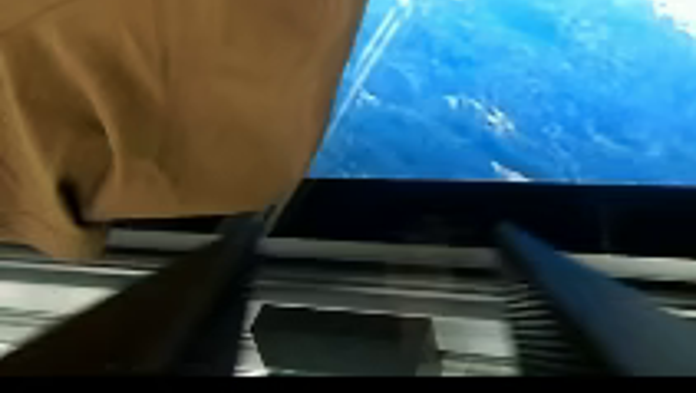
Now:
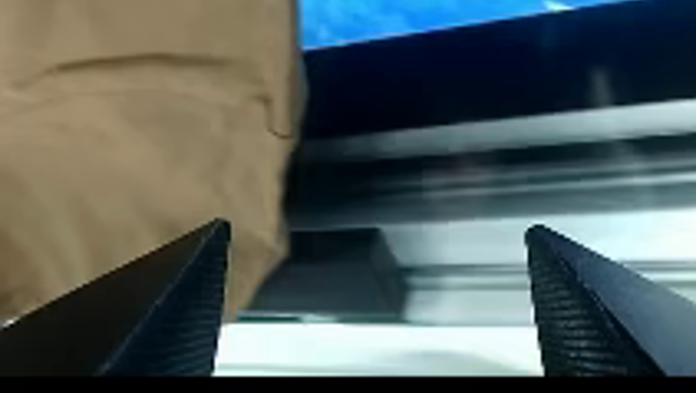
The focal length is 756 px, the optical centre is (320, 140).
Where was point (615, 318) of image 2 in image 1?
on the gripper
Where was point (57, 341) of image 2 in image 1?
on the gripper
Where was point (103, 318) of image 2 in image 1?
on the gripper
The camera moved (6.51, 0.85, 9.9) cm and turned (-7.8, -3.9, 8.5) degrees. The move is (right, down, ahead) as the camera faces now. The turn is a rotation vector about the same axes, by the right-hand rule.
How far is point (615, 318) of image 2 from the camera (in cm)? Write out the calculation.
Same point in image 1: it moves with the camera, so can't triangulate
Depth by eye ≈ 12.6 cm
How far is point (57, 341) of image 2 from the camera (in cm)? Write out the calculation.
Same point in image 1: it moves with the camera, so can't triangulate
Depth by eye ≈ 11.0 cm
